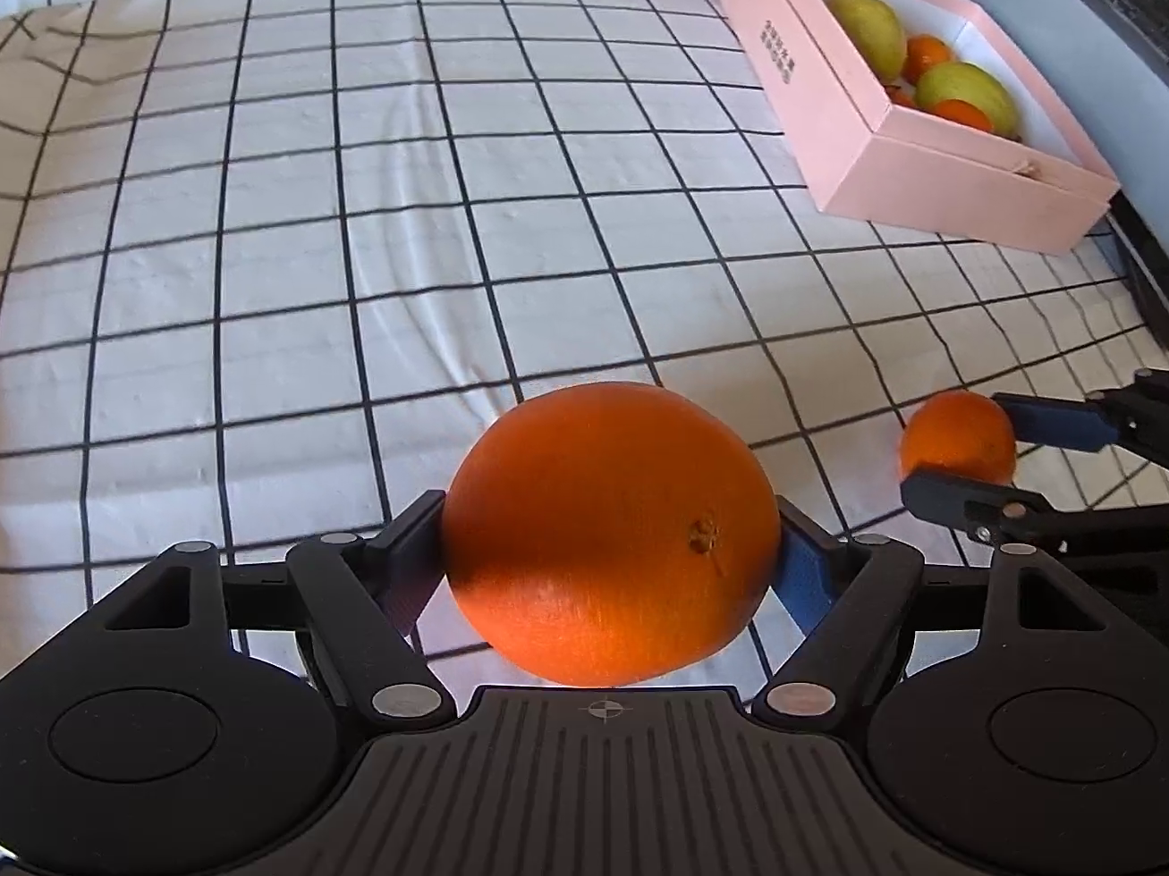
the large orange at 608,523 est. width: 2.4 inches
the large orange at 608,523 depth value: 4.3 inches
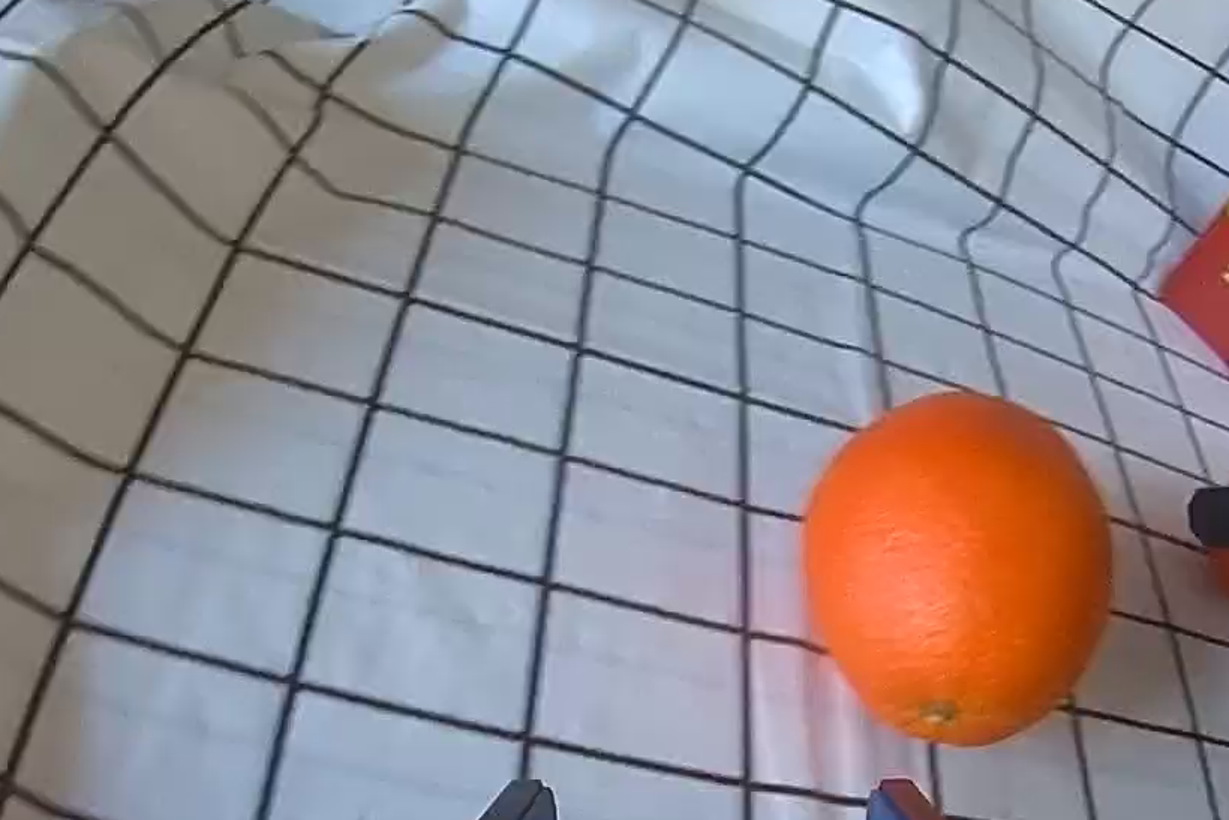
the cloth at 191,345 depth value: 9.6 inches
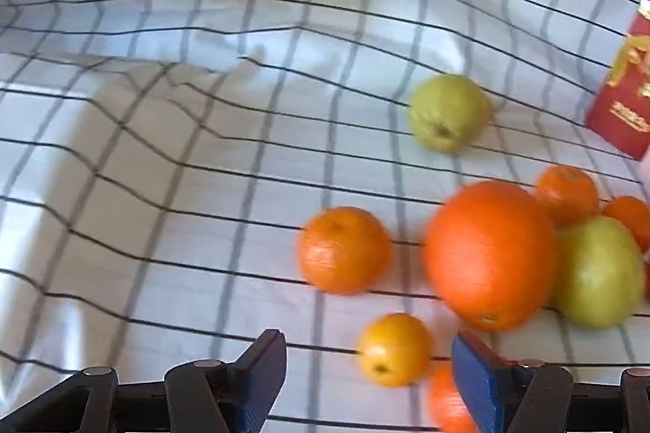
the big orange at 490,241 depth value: 9.0 inches
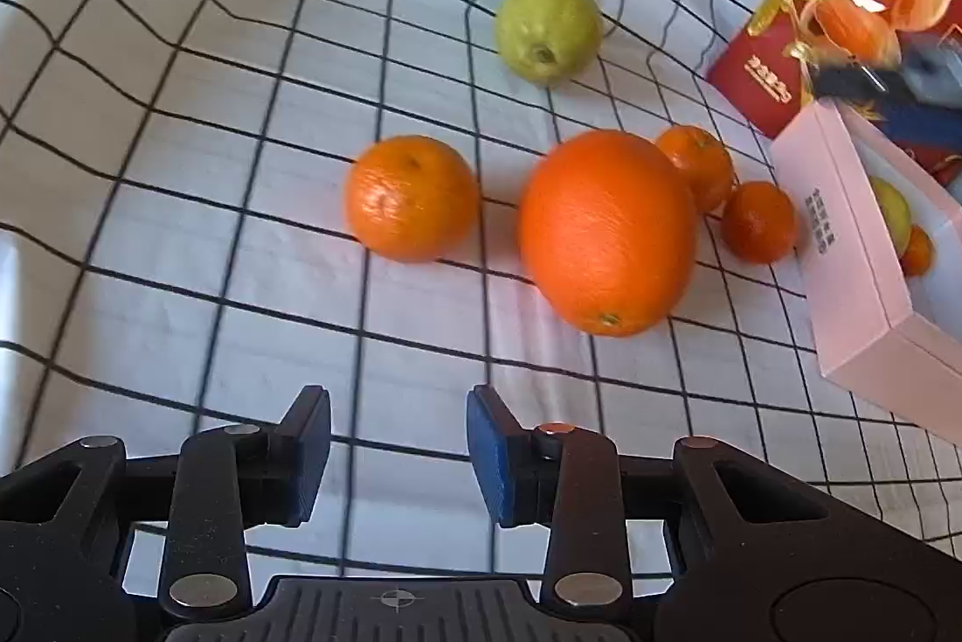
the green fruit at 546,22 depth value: 12.1 inches
